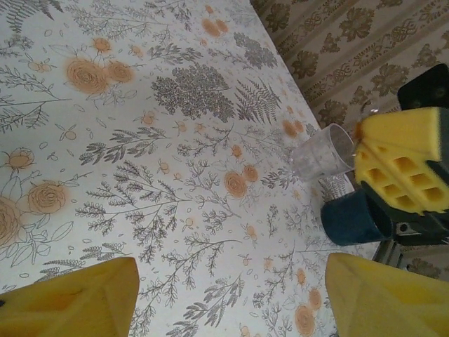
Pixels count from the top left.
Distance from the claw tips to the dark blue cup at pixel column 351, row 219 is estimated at 395 mm.
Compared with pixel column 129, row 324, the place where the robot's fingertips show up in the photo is higher.
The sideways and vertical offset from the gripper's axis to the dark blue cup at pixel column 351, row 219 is 195 mm to the right and 190 mm down.
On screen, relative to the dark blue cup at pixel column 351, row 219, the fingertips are lower.
